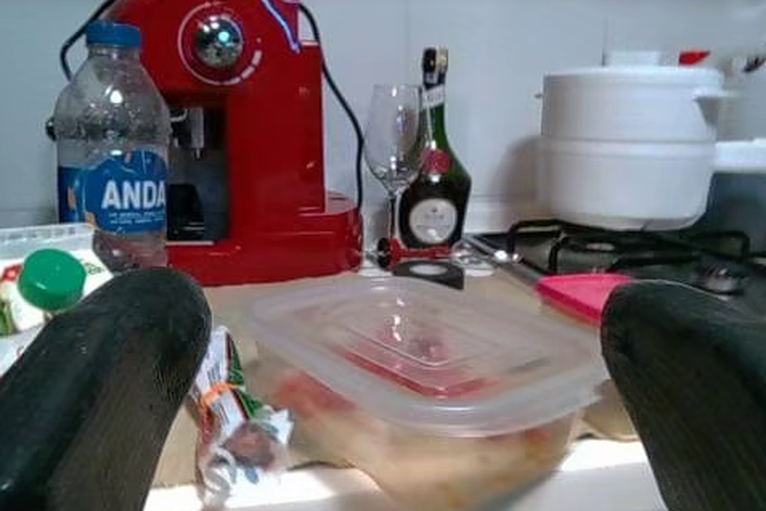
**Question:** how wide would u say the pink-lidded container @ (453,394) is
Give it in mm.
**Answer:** 183 millimeters

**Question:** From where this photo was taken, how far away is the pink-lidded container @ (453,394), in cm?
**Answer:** 27.4 centimeters

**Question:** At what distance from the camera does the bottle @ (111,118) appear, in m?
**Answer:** 0.357 meters

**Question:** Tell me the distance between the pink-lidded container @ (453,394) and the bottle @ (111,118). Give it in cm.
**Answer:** 23.3 centimeters

